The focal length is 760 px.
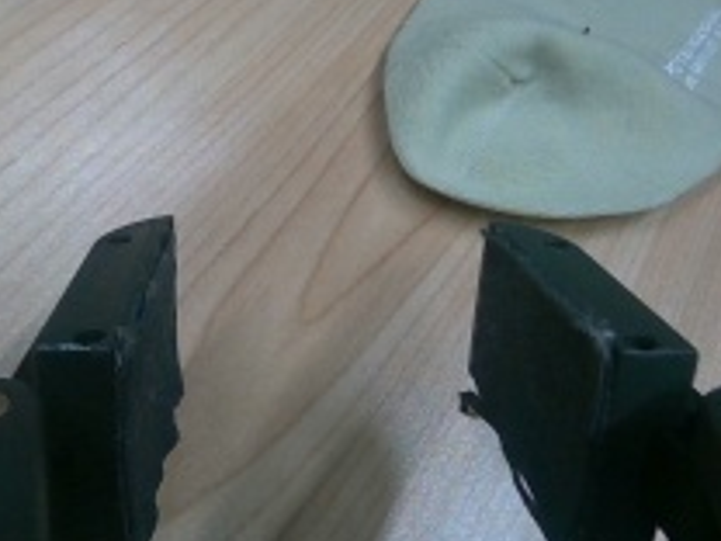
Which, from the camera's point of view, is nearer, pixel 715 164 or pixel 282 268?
pixel 282 268

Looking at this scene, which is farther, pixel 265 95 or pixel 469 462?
pixel 265 95

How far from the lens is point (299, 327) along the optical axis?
0.126 m

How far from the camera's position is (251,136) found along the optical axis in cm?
14.4

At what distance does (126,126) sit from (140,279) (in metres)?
0.066

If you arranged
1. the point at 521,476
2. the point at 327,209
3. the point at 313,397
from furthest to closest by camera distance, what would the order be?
the point at 327,209, the point at 313,397, the point at 521,476

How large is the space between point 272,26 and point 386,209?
0.169ft

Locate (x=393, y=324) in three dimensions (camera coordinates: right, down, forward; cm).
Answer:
(0.5, 0.9, 13.2)

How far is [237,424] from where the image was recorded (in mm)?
114

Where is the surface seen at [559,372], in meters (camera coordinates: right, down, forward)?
(0.020, 0.011, 0.081)

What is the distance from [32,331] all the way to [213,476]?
0.117 feet

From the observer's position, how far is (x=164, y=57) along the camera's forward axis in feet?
0.487

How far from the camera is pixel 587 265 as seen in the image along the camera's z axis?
0.091m

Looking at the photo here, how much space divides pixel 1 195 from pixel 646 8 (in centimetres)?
16.3

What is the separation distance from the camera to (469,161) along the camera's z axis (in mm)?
152

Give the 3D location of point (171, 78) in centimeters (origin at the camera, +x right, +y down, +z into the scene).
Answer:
(-3.8, -3.8, 14.6)

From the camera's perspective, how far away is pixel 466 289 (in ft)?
0.461

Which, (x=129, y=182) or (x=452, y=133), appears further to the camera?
(x=452, y=133)

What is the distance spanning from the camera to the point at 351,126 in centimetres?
15.4

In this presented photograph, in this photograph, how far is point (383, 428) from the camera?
0.121 metres

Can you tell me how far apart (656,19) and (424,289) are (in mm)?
109

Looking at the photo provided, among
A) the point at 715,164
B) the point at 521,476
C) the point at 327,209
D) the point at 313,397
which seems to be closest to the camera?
the point at 521,476

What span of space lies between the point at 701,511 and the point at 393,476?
5.4 centimetres
